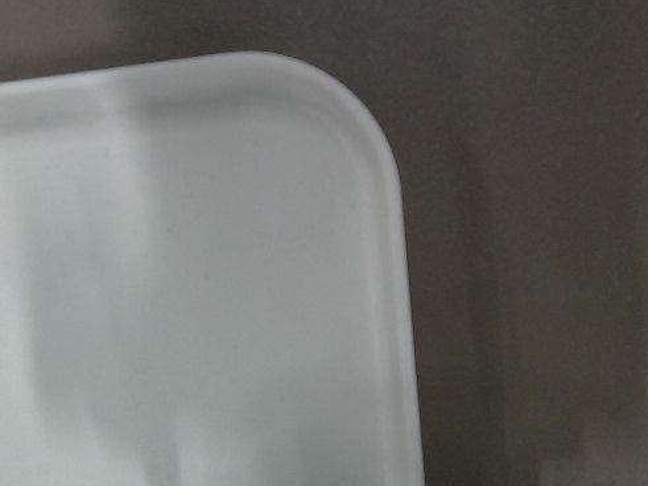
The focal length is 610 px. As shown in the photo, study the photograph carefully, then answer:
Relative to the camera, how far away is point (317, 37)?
0.144m

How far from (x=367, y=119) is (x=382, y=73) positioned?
0.011 m

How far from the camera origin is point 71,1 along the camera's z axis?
0.480 feet

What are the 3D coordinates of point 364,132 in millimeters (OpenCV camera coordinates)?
(10, -26, 146)

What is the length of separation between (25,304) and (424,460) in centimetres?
11.1

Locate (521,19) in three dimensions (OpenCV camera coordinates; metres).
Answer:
(0.045, -0.051, 0.141)

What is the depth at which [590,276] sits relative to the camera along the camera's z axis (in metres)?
0.148

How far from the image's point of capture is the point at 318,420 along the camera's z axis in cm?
15.7

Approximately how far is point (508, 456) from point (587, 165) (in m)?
0.074

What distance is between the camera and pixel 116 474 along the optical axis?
0.535 feet

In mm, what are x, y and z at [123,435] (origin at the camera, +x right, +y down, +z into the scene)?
(-53, 51, 161)

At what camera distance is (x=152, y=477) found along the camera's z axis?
162 millimetres

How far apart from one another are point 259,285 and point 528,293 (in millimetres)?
66

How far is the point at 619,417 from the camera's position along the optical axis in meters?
0.153

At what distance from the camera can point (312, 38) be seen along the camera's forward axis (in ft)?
0.474

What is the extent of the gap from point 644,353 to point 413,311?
5.6cm

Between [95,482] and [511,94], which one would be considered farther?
[95,482]

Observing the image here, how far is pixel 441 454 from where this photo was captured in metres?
0.157

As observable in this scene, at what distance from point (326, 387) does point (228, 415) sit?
0.027m
